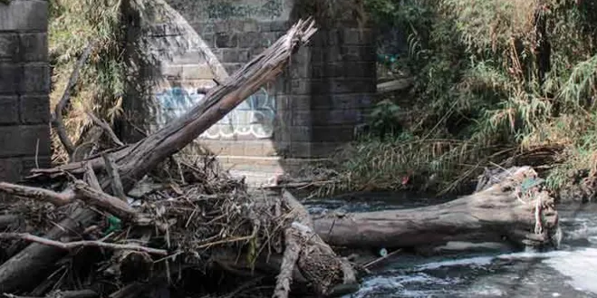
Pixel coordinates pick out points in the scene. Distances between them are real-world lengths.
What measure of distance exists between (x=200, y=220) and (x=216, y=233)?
13 centimetres

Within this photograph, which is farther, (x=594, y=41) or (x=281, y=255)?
(x=594, y=41)

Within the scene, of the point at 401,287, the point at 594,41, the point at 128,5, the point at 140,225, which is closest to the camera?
the point at 140,225

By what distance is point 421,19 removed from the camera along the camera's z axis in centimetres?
1493

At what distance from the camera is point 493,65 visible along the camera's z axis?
13749mm

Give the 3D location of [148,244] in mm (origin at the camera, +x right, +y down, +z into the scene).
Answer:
(-918, 582, 5832)

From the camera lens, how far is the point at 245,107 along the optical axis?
608 inches

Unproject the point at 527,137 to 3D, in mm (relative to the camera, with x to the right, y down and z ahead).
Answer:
(2990, -161, 12919)

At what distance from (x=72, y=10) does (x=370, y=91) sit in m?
5.21

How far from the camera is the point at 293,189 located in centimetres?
1377

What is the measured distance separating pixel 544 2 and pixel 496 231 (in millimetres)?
5005

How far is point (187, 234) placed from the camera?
5.91 metres

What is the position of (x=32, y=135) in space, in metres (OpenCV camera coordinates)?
(-2.40, -0.12, 8.48)

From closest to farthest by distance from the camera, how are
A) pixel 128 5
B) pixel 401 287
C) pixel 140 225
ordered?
pixel 140 225, pixel 401 287, pixel 128 5

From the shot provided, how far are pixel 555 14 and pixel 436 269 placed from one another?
237 inches

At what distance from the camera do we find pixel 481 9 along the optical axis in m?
13.5

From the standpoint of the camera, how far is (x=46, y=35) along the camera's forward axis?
8542 mm

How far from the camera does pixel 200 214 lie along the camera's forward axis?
6037mm

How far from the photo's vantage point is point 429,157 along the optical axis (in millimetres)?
13305

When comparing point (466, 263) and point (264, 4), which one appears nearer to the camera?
point (466, 263)

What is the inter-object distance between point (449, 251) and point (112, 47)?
8.68m

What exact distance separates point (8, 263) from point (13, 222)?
437 mm
